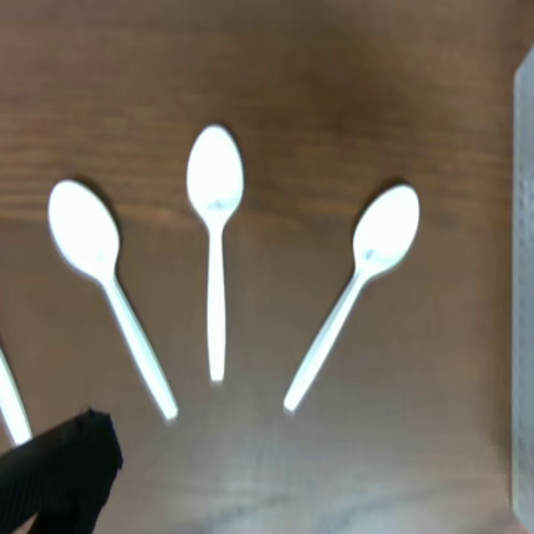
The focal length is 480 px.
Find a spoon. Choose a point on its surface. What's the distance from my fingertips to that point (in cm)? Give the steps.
Where the fingertips would meet: at (331, 439), depth ≈ 9.5 cm
Spoon: at (386, 229), depth ≈ 33.2 cm
Forward = object depth - fingertip depth = 33.2 - 9.5 = 23.7 cm
Right of the fingertips ≈ 3.5 cm
Down from the fingertips ≈ -6.1 cm
Straight-line distance = sqrt(forward^2 + right^2 + down^2) = sqrt(23.7^2 + 3.5^2 + (-6.1)^2) = 24.7 cm
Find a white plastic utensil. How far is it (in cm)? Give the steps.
Location: (215, 165)
Edge pixels: (215, 125), (215, 381)
Size in the image = 381 - 125 = 256 px
Physical size ≈ 17.2 cm
Distance from the camera = focal length * physical size / size in the image = 480 * 17.2 / 256 = 32.2 cm
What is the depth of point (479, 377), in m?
0.335
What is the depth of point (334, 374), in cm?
32.8
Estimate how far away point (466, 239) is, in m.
0.345
